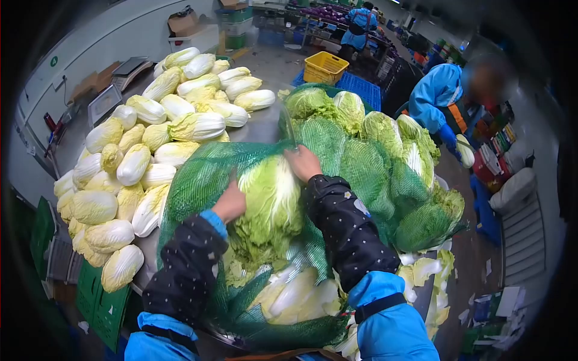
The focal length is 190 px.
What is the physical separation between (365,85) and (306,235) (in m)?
2.892

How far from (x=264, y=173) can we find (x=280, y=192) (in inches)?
2.28

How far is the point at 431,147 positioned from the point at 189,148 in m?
0.941

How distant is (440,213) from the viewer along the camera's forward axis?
1.432ft

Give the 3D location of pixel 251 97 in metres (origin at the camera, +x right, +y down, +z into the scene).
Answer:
(-0.175, -0.353, 0.756)

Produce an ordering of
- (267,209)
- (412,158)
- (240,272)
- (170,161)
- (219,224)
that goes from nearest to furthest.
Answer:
(219,224)
(267,209)
(240,272)
(412,158)
(170,161)

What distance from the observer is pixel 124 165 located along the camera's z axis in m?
0.362

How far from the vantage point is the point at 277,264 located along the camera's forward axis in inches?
17.68

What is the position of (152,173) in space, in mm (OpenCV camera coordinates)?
(-464, -10, 496)

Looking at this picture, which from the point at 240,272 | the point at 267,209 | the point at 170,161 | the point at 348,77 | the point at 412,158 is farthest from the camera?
the point at 348,77

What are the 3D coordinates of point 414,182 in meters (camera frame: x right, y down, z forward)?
(0.360, 0.018, 0.452)

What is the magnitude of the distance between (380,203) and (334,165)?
18.8 cm

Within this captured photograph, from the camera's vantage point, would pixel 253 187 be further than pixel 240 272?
No

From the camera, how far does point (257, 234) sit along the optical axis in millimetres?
357

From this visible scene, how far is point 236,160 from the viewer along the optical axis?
423 mm

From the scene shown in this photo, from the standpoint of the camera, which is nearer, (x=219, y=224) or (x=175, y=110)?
(x=219, y=224)

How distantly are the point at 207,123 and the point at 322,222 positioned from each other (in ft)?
1.607

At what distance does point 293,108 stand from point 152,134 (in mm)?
504

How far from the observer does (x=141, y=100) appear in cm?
47.2

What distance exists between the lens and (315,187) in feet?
1.103

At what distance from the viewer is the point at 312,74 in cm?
203.5

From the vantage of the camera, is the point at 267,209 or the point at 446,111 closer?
the point at 267,209

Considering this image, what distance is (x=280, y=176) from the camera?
408 millimetres
